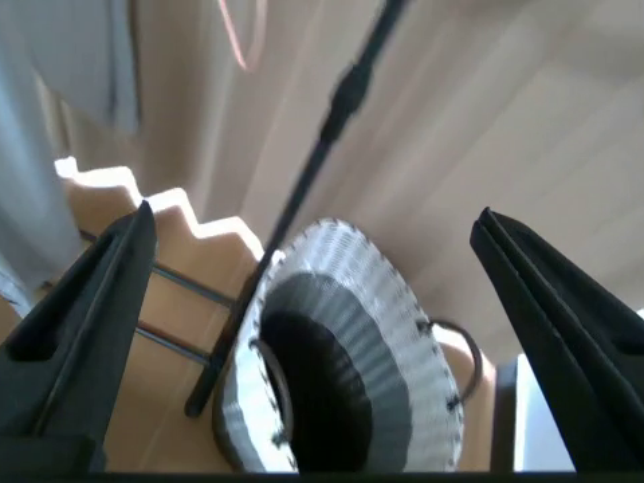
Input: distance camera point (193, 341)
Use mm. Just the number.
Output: 951
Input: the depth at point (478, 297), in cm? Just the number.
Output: 112.8
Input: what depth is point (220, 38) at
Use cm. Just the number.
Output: 67.9
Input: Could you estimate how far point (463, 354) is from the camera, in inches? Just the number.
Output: 49.0
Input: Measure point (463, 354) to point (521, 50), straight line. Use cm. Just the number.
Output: 86.7
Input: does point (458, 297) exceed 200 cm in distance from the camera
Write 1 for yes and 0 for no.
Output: 0
